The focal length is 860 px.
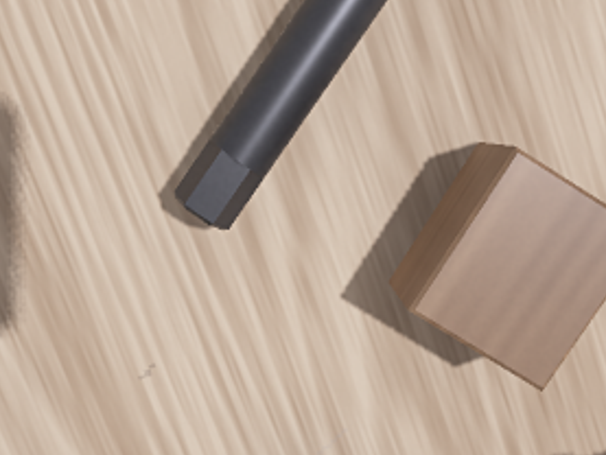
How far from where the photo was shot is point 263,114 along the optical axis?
0.394 ft

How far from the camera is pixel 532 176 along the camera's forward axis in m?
0.115

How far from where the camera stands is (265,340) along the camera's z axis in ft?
0.454

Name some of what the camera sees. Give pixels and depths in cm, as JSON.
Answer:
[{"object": "block", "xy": [517, 261], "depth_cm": 11.6}]

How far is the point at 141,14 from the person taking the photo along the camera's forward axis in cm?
13.1

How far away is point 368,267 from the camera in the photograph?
138 mm
